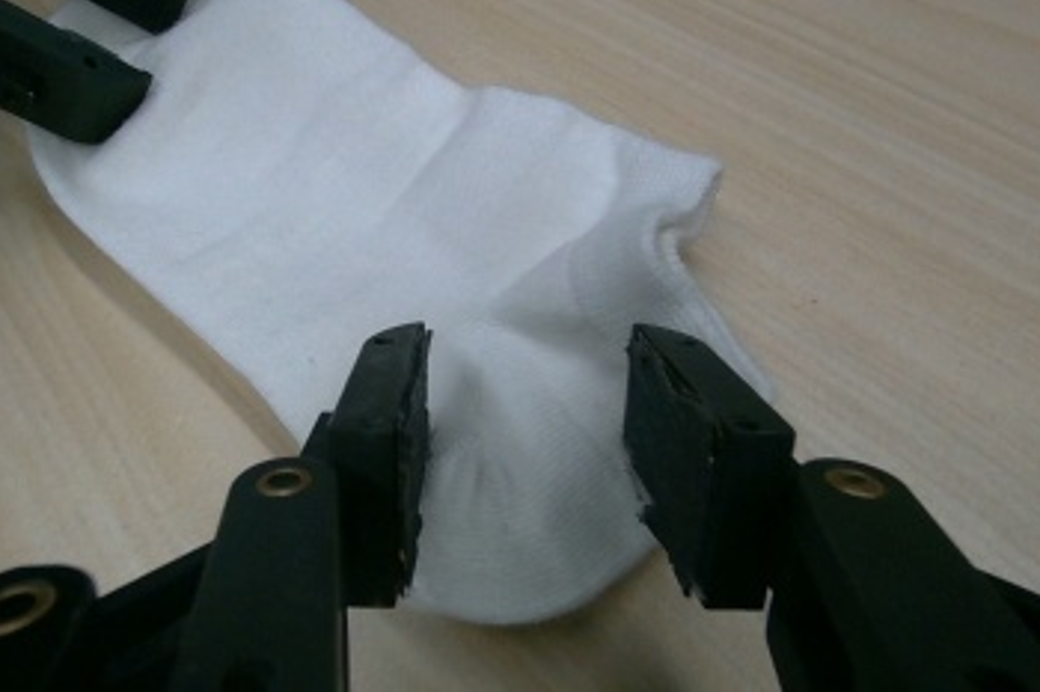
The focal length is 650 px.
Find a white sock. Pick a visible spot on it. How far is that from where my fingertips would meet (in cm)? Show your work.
Where the fingertips would meet: at (522, 372), depth ≈ 11.2 cm
White sock: at (334, 197), depth ≈ 13.3 cm
Ahead = object depth - fingertip depth = 13.3 - 11.2 = 2.1 cm
Right of the fingertips ≈ -3.7 cm
Down from the fingertips ≈ -3.5 cm
Total distance = √(ahead² + right² + down²) = √(2.1² + (-3.7)² + (-3.5)²) = 5.5 cm
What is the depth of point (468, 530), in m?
0.09
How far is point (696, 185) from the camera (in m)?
0.11
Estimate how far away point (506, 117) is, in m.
0.13
